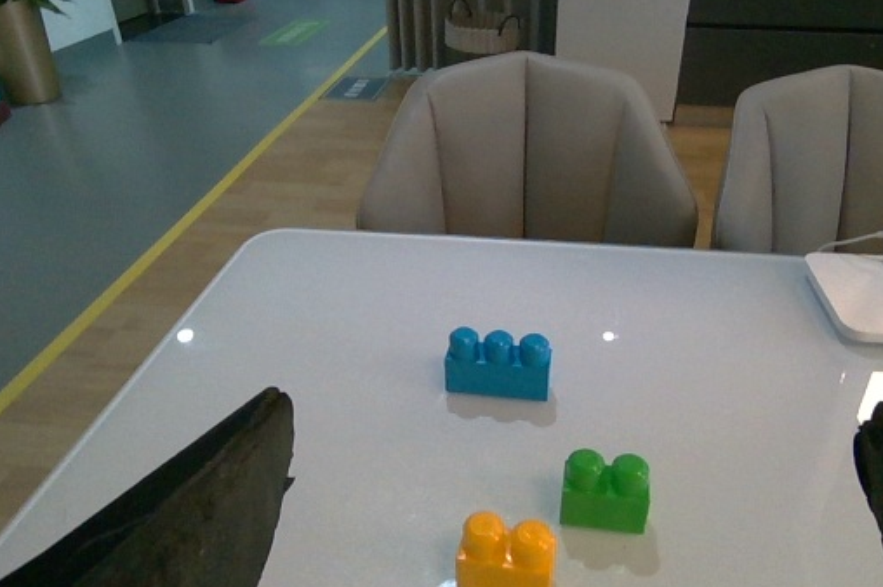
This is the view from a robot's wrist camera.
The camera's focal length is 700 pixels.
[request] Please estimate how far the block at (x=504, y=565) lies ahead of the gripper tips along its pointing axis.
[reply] 21.5 centimetres
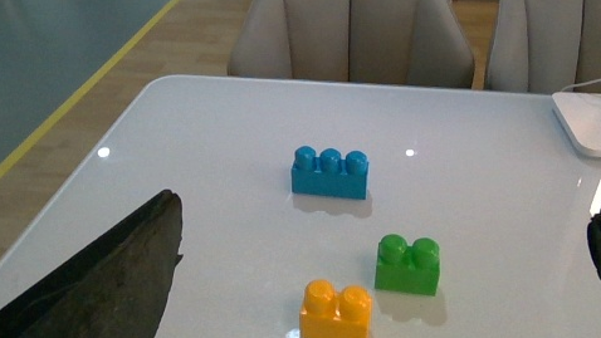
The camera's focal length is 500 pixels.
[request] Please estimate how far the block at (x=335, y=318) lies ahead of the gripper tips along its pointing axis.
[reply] 21.5 centimetres
